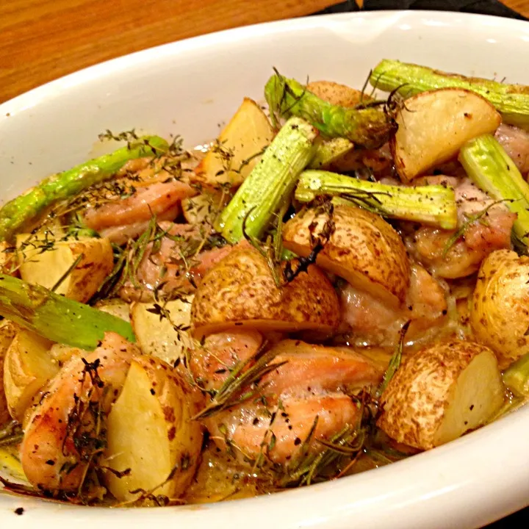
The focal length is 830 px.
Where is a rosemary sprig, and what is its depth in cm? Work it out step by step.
Position in the image: (393, 362)
Edges: (378, 398), (410, 319)
Span in pixels = sqrt((410 - 378)**2 + (398 - 319)**2) = 85 px
Physical span ~ 3.2 cm
Depth = focal length * physical span / span in pixels = 830 * 3.2 / 85 = 31.2 cm
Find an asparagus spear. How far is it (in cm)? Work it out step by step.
Position in the image: (383, 197)
Edges: (298, 182), (455, 211)
Span in pixels = sqrt((455 - 298)**2 + (211 - 182)**2) = 160 px
Physical span ~ 6.5 cm
Depth = focal length * physical span / span in pixels = 830 * 6.5 / 160 = 33.7 cm
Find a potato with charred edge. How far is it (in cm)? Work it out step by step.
Position in the image: (261, 297)
Edges: (195, 293), (338, 303)
Span in pixels = sqrt((338 - 195)**2 + (303 - 293)**2) = 143 px
Physical span ~ 5.3 cm
Depth = focal length * physical span / span in pixels = 830 * 5.3 / 143 = 30.8 cm
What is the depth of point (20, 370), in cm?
32.3
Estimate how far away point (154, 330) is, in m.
0.34
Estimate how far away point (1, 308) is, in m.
0.32
